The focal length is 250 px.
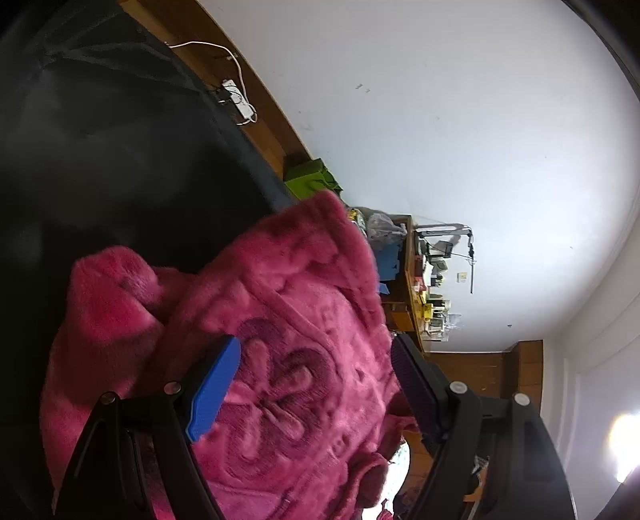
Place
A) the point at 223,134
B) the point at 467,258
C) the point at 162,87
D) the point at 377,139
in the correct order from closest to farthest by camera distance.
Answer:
the point at 162,87 < the point at 223,134 < the point at 377,139 < the point at 467,258

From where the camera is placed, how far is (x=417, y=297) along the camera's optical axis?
1.675 meters

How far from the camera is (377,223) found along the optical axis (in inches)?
62.86

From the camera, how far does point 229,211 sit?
18.4cm

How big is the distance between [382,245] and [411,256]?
236 mm

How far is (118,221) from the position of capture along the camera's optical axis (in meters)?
0.111

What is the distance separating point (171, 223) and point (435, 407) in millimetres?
175

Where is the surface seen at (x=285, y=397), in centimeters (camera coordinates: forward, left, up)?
(11.6, 1.7, -6.6)

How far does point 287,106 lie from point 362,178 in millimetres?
623

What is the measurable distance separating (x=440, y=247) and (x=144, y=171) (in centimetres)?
191.8

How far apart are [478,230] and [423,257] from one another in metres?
0.478

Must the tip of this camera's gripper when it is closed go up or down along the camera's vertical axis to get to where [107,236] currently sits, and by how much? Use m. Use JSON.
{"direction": "up", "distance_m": 0.055}

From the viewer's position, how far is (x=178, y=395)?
66 millimetres

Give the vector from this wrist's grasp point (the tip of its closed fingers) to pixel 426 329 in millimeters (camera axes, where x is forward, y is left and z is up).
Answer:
(2069, -1064, -547)

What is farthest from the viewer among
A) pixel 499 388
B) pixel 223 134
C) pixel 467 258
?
pixel 499 388

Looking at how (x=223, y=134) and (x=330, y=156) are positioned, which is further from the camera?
(x=330, y=156)

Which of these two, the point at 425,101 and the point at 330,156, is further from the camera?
the point at 330,156

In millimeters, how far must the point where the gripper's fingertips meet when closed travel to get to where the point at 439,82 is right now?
1237

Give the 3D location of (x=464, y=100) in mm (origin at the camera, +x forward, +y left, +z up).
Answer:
(803, -699, 806)

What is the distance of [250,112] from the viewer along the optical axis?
1091 millimetres

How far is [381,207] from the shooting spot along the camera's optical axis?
1.586 meters

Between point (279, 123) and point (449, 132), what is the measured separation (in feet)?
3.046

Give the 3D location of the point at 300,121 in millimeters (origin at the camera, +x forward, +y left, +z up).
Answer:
(1188, 92, 821)

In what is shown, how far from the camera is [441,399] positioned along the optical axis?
6.8cm

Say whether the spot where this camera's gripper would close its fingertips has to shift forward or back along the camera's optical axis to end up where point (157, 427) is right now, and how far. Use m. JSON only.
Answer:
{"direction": "back", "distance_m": 0.080}

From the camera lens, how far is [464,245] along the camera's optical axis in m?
1.614

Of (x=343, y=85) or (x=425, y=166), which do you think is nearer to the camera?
(x=343, y=85)
